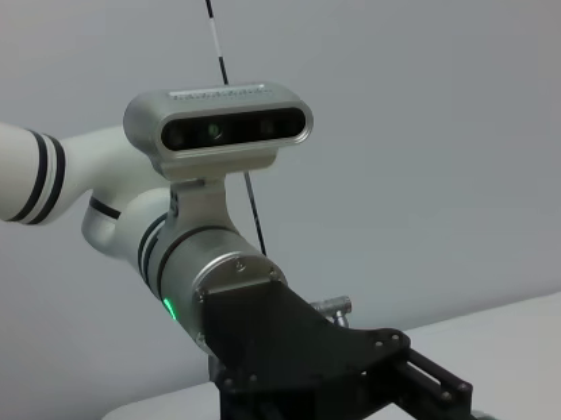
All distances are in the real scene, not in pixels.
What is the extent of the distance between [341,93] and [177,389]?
348mm

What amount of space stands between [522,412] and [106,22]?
1.719 feet

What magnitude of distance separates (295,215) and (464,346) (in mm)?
215

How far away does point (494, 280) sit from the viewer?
876 millimetres

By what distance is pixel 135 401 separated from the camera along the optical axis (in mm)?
847

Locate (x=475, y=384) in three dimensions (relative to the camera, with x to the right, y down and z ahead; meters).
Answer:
(0.159, 0.142, 0.675)

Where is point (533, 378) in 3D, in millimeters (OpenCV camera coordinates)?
(203, 136, 664)

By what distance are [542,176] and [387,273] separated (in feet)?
0.63

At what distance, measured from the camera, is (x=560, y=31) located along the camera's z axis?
0.84 meters

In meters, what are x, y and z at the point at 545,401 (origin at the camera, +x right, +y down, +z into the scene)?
(0.197, 0.143, 0.617)

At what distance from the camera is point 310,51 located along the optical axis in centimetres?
82.7

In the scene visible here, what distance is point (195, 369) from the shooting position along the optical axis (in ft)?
2.81

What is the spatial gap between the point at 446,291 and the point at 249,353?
0.55m

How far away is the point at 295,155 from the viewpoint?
843 millimetres

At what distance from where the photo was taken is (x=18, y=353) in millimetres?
838

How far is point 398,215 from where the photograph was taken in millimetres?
860

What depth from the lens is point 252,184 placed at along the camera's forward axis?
846mm

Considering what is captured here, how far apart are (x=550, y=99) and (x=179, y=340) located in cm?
46.1
